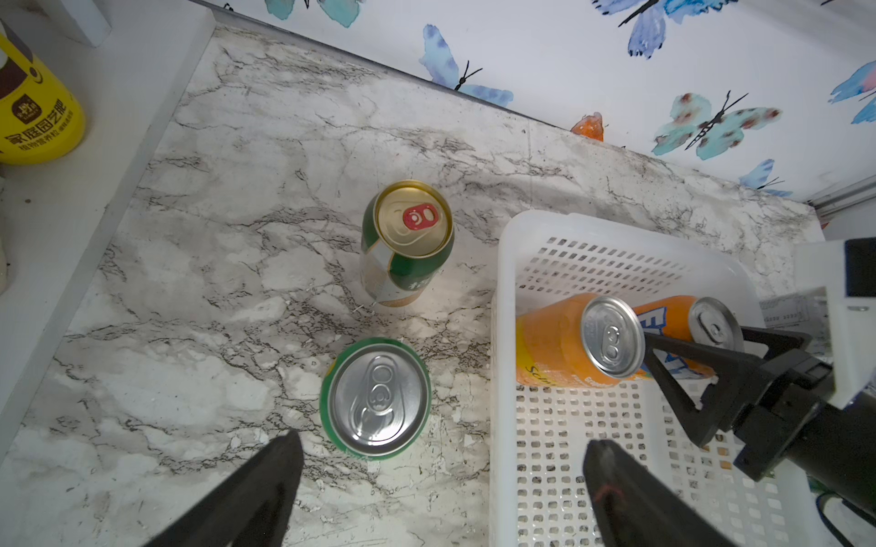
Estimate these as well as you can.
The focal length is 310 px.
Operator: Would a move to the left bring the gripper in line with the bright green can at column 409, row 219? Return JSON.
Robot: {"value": true}
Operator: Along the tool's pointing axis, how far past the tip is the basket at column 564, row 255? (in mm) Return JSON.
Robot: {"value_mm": 191}
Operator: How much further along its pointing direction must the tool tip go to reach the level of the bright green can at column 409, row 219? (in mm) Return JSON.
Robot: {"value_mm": 134}
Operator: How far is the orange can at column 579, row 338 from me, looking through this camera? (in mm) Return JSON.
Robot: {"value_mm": 203}
